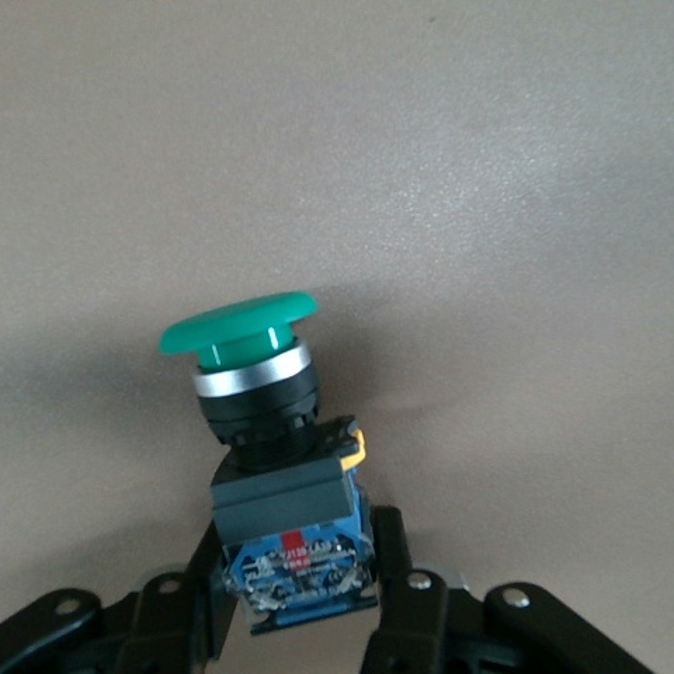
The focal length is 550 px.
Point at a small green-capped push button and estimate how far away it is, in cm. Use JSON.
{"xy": [235, 336], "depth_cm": 12.0}
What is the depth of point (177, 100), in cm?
14.2
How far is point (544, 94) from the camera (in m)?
0.142
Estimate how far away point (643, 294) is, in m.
0.147
